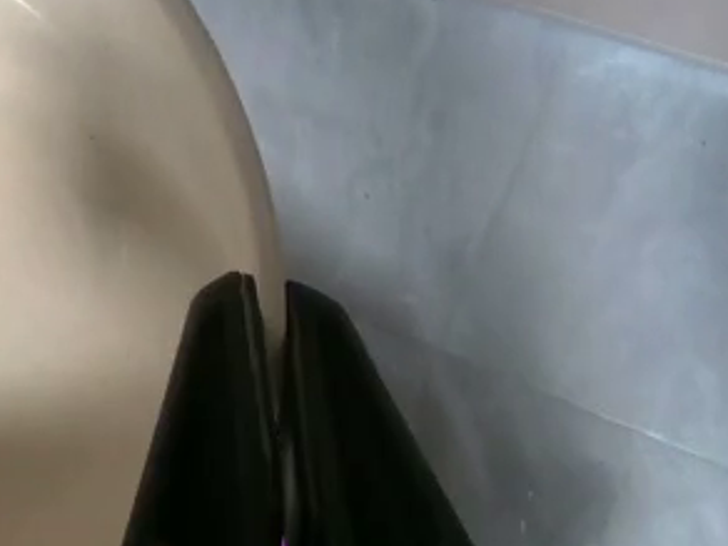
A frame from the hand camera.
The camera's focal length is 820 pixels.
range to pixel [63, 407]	0.169 m.
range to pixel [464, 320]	0.712 m.
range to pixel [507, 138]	0.698 m.
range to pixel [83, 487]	0.160 m.
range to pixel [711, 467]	0.701 m.
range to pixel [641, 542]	0.711 m.
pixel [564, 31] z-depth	0.693 m.
